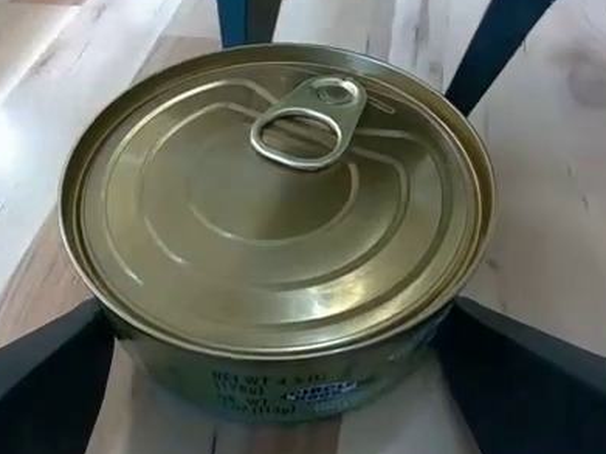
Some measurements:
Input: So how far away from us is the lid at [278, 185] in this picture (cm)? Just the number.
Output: 9.6
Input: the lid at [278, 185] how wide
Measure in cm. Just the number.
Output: 8.0
